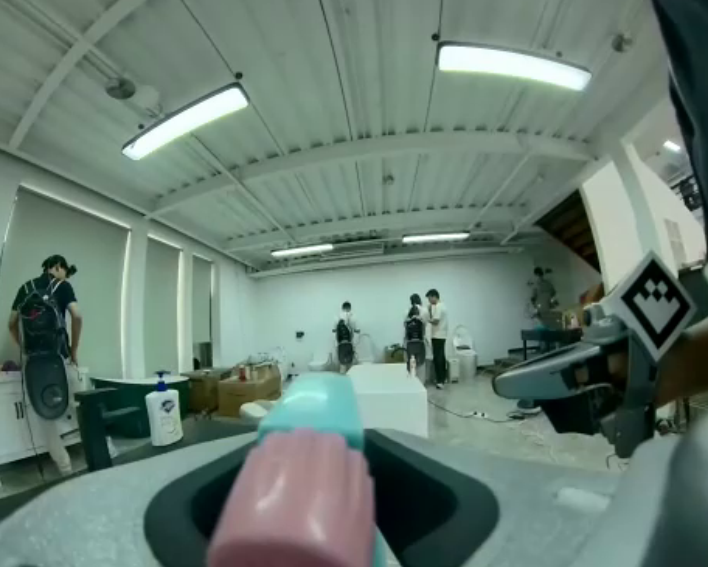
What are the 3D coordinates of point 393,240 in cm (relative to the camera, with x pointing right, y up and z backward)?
(78.6, 86.5, -469.1)

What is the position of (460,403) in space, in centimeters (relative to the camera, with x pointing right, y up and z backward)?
(149.7, -158.1, -286.0)

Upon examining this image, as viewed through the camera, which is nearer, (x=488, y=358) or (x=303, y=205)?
(x=303, y=205)

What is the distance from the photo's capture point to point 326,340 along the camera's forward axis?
5072 millimetres

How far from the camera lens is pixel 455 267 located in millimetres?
5301

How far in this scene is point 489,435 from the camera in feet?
5.92

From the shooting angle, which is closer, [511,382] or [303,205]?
[511,382]

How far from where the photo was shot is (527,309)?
504.8 cm

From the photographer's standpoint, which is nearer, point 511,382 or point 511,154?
point 511,382

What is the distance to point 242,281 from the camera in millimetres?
4951

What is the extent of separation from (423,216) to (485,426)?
3170 millimetres

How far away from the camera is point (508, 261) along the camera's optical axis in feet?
17.27

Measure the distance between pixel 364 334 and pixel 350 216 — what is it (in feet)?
7.94

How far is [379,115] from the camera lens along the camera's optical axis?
6.610ft

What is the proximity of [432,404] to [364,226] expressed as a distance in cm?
295.0

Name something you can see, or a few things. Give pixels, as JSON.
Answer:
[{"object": "pink cap", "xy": [292, 530]}]

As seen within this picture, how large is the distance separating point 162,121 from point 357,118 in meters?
1.64

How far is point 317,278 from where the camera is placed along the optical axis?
17.575ft
